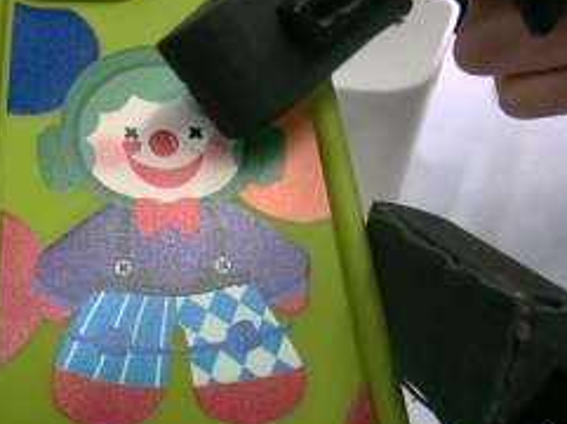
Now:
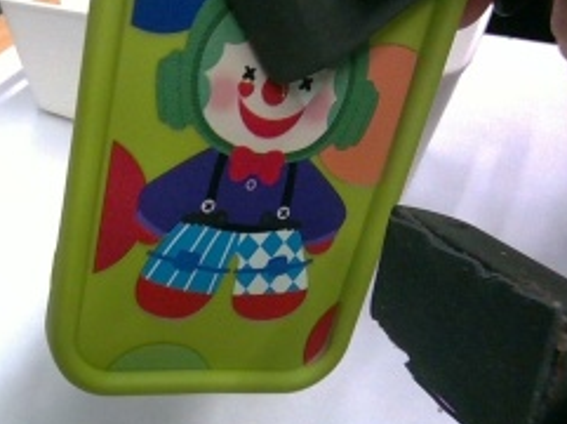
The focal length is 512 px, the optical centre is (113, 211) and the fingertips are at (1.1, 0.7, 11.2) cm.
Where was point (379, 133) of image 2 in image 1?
[303, 163]
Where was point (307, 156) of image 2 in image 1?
[225, 199]
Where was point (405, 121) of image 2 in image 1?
[327, 148]
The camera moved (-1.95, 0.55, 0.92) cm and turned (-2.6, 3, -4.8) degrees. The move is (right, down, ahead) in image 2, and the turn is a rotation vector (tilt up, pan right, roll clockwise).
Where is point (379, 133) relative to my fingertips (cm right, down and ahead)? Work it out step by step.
Same point in image 1: (303, 163)
Lens distortion: small
Without the rotation = (303, 163) rotated by (2.6, -3, 4.8) degrees = (278, 155)
Shift in x = 278 - 379 = -101 px
Pixels from centre = 278 - 113 = 165 px
Depth = (focal length × move right - pixels from centre × move ahead) / shift = (512 × (-1.95) - 165 × 0.92) / (-101) = (-998.4 - 151.8) / (-101) = -1150.2 / (-101) = 11.4 cm
Right of the camera = (x - centre x) × depth / focal length = (379 - 113) × 11.4 / 512 = 5.9 cm
Down from the camera = (y - centre y) × depth / focal length = (133 - 211) × 11.4 / 512 = -1.7 cm
Offset = (right, down, depth) - fingertips = (5.9, -1.7, 11.4) - (1.1, 0.7, 11.2) = (4.8, -2.4, 0.2) cm
Between the fingers? no
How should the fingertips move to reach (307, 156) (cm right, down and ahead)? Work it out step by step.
Same point in image 1: (225, 199)
Lens distortion: small
Without the rotation = (225, 199) rotated by (2.6, -3, 4.8) degrees = (199, 184)
Shift in x = 199 - 307 = -108 px
Pixels from centre = 199 - 113 = 86 px
Depth = (focal length × move right - pixels from centre × move ahead) / shift = (512 × (-1.95) - 86 × 0.92) / (-108) = (-998.4 - 79.12) / (-108) = -1077.52 / (-108) = 10.0 cm
Right of the camera = (x - centre x) × depth / focal length = (307 - 113) × 10.0 / 512 = 3.8 cm
Down from the camera = (y - centre y) × depth / focal length = (156 - 211) × 10.0 / 512 = -1.1 cm
Offset = (right, down, depth) - fingertips = (3.8, -1.1, 10.0) - (1.1, 0.7, 11.2) = (2.7, -1.8, -1.2) cm
Between the fingers? no
